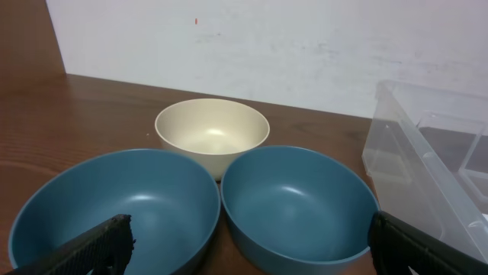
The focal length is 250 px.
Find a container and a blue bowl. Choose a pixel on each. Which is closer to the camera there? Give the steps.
Container: pixel (425, 151), depth ≈ 22.9 cm
Blue bowl: pixel (300, 205), depth ≈ 33.2 cm
Compare the depths: 22.9 < 33.2
Closer: container
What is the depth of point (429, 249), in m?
0.064
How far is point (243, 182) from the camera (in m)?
0.319
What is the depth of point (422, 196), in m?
0.224
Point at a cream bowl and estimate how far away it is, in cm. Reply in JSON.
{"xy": [210, 129], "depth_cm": 45.2}
